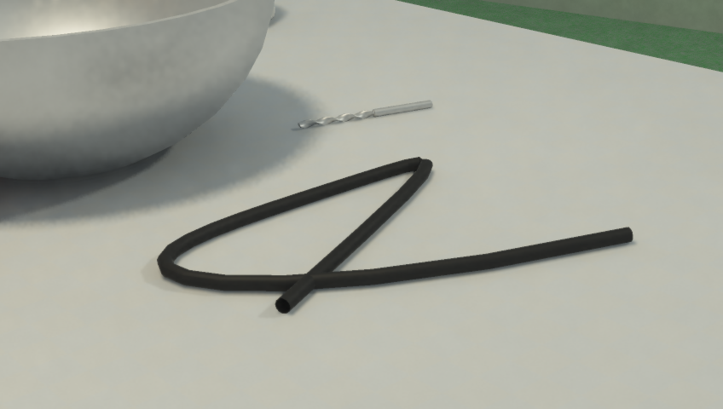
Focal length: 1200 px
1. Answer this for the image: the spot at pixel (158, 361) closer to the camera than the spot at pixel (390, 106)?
yep
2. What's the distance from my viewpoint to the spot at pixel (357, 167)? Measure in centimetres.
47.3 centimetres
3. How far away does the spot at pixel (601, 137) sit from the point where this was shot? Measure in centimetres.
49.4 centimetres
